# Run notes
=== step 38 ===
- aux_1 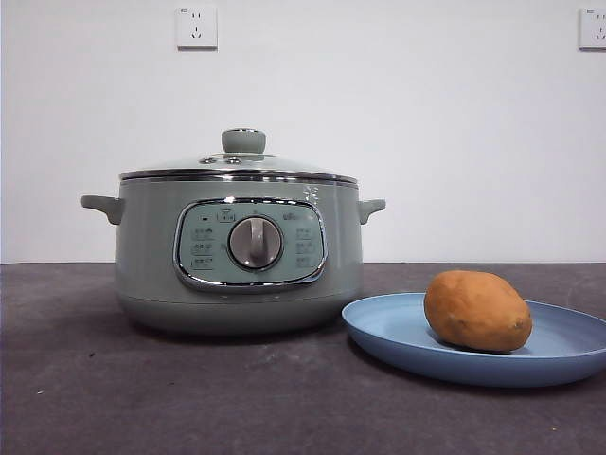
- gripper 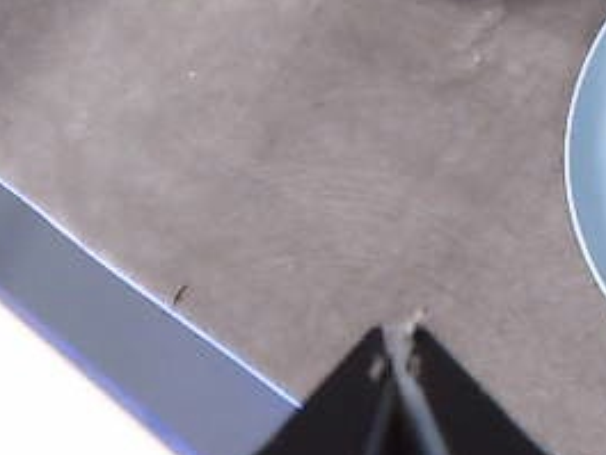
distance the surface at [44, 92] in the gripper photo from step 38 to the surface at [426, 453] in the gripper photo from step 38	0.464 m
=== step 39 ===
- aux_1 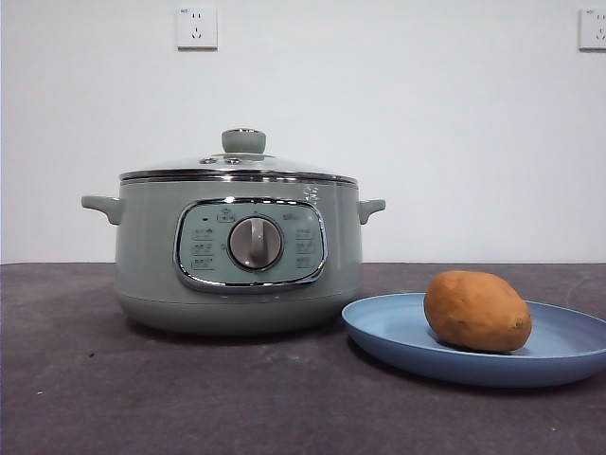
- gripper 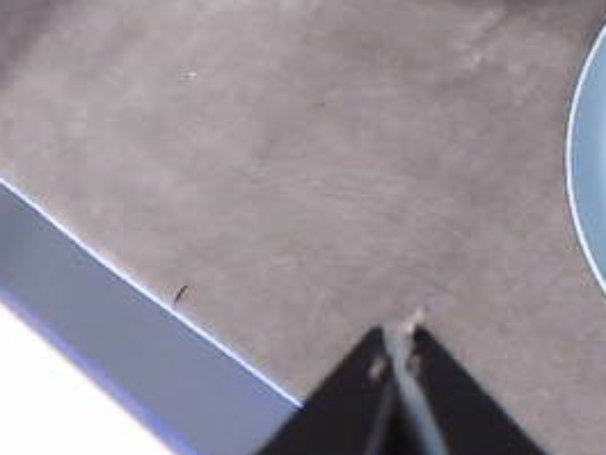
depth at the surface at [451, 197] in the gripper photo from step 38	0.402 m
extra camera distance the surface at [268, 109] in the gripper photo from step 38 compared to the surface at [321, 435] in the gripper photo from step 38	0.361 m
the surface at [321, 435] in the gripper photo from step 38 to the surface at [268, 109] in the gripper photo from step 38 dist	0.368 m
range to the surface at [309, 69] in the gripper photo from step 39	0.457 m
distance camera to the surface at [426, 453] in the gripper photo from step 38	0.102 m
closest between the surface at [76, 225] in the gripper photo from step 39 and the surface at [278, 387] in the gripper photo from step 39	the surface at [278, 387] in the gripper photo from step 39
